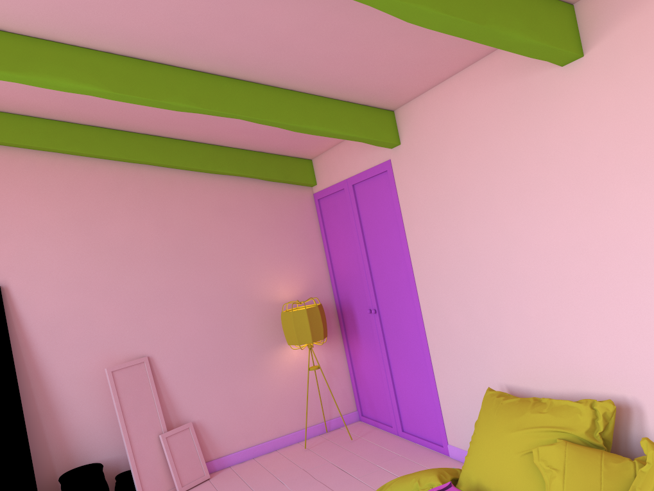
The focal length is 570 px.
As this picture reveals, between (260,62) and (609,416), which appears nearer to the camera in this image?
(609,416)

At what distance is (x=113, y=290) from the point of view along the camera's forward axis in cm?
541

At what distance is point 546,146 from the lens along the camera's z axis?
10.9 feet

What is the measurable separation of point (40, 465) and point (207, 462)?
1.49 meters

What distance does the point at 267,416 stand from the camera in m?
5.90

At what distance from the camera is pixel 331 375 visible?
20.5ft

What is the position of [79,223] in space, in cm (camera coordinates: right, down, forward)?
(-232, -21, 534)

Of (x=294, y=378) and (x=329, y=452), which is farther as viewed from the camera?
(x=294, y=378)

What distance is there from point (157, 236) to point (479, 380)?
3317mm

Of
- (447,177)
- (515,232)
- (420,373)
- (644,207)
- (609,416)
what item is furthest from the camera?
(420,373)

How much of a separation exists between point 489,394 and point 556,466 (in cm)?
92

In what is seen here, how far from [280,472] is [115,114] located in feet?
11.7

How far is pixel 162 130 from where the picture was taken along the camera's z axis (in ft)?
17.7

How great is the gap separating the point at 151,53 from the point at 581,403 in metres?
3.41

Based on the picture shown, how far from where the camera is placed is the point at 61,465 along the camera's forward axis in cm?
509

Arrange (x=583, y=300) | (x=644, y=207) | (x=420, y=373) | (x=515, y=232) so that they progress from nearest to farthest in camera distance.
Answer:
(x=644, y=207)
(x=583, y=300)
(x=515, y=232)
(x=420, y=373)

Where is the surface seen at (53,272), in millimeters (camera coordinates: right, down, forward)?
(-2504, 244, 5209)

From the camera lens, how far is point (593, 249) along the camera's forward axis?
124 inches

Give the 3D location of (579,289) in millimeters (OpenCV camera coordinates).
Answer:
(1462, 255, 3296)

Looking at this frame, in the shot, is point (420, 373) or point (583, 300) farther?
point (420, 373)

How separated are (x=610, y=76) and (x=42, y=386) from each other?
197 inches

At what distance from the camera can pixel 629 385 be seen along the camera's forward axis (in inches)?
122

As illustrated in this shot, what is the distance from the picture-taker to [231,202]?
5.96 m
